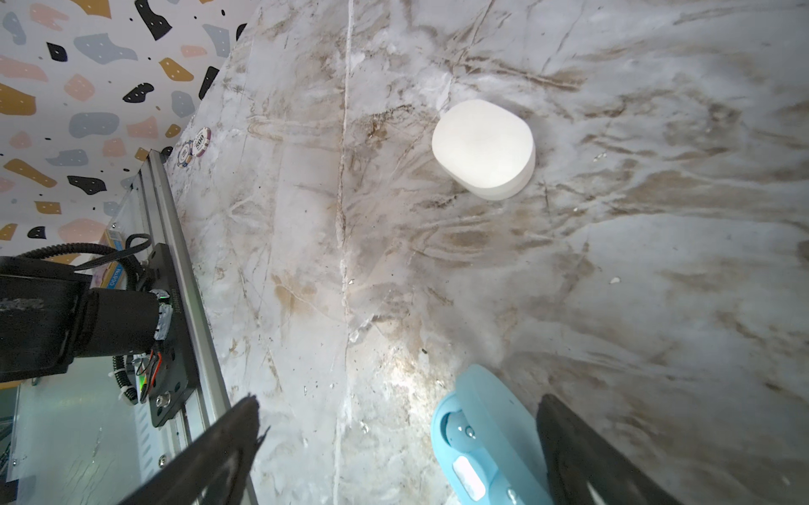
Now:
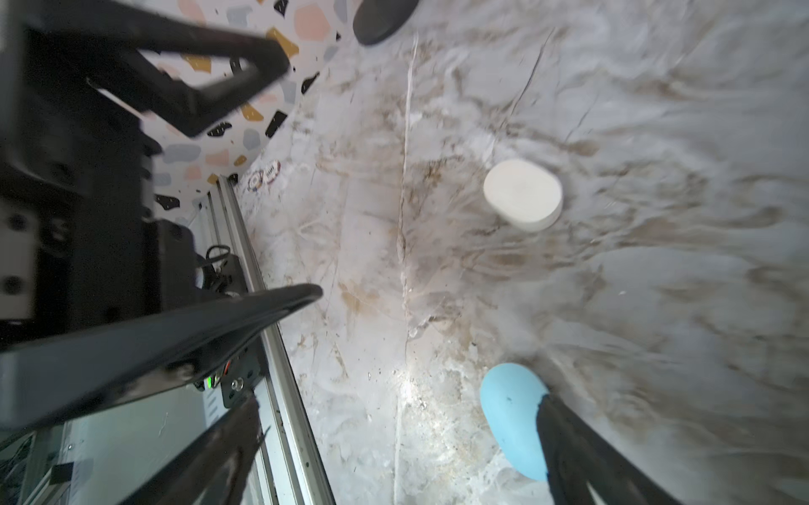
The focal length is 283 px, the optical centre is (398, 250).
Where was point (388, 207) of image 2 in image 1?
[326, 177]
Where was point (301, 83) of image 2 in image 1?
[235, 29]
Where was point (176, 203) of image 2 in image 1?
[100, 186]
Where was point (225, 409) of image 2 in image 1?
[156, 427]
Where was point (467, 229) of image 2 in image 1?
[417, 201]
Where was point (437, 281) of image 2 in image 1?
[382, 270]
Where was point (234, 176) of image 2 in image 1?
[168, 149]
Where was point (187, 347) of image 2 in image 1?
moved
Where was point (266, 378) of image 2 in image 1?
[197, 390]
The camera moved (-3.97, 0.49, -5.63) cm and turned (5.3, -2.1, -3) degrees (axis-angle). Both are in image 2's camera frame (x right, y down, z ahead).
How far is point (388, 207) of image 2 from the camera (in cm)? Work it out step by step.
Same point in image 1: (326, 177)
Lens distortion: small
Without the rotation = (326, 177) rotated by (-5.3, 2.1, 3) degrees = (341, 202)
Disparity in x = 341 - 388 = -47 px
Pixels from centre = 341 - 398 = -57 px
Depth = (focal length * move right - pixels from centre * move ahead) / disparity = (283 * (-3.97) - (-57) * (-5.63)) / (-47) = (-1123.51 - 320.91) / (-47) = -1444.42 / (-47) = 30.7 cm
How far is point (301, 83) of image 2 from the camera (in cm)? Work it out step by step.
Same point in image 1: (235, 29)
Lens distortion: small, but non-square pixels can throw off triangulation
Depth: about 54.2 cm
